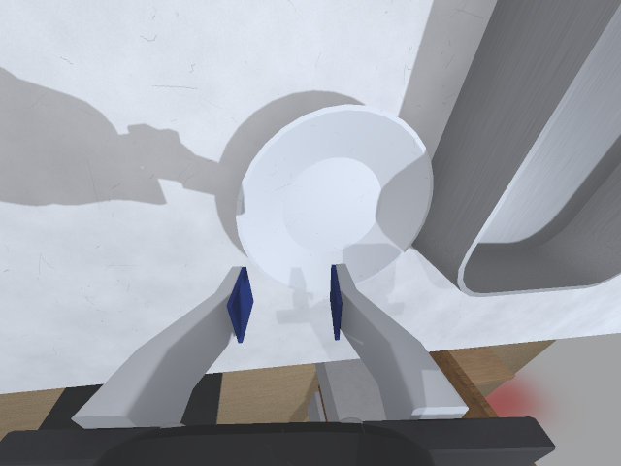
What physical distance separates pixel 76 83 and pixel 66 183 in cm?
6.1

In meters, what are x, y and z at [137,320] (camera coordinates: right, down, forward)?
(-0.167, 0.085, 0.205)

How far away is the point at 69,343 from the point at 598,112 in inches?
20.88

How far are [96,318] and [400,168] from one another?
296 mm

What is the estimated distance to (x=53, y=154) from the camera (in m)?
0.128

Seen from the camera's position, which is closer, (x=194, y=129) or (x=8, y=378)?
(x=194, y=129)

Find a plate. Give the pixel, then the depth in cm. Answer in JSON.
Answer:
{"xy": [334, 197], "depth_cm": 17.8}

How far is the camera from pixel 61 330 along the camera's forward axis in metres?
0.193

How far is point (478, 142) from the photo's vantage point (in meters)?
0.145

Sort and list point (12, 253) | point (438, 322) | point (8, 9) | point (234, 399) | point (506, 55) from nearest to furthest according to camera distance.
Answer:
point (8, 9)
point (506, 55)
point (12, 253)
point (438, 322)
point (234, 399)

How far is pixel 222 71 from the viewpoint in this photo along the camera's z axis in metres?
0.124

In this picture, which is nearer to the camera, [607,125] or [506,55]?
[506,55]

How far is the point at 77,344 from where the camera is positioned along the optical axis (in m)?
0.204

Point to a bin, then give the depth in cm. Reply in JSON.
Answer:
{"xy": [502, 136], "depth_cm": 13.1}

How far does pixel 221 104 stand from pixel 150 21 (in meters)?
0.045

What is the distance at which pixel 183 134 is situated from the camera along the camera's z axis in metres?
0.136

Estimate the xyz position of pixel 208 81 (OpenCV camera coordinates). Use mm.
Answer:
(-60, -89, 125)

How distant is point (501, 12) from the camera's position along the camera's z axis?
13.3cm

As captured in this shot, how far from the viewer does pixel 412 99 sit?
0.155 m
